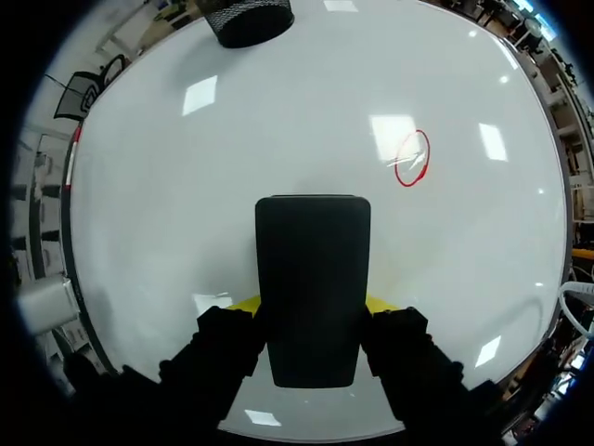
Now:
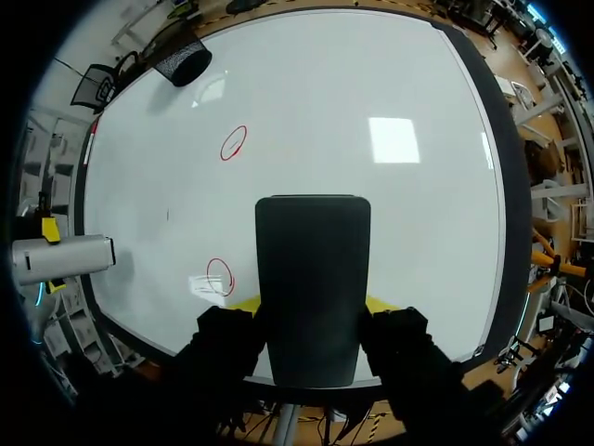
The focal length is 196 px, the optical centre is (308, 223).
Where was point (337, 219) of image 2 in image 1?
moved
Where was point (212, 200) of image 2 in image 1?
[391, 258]
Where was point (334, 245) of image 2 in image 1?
moved
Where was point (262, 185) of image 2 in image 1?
[462, 229]
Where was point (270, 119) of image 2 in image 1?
[452, 132]
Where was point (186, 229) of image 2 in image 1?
hidden
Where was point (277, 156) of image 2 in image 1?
[472, 189]
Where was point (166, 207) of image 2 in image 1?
hidden
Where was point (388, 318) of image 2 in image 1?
on the gripper
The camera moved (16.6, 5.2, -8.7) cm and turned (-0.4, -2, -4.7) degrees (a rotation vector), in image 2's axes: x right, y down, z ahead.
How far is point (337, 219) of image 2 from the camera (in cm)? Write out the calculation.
Same point in image 1: it moved, so can't triangulate
Depth by eye ≈ 8.1 cm
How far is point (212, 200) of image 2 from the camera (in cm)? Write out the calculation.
Same point in image 1: (391, 258)
Lens distortion: too large to triangulate
Depth by eye ≈ 20.3 cm
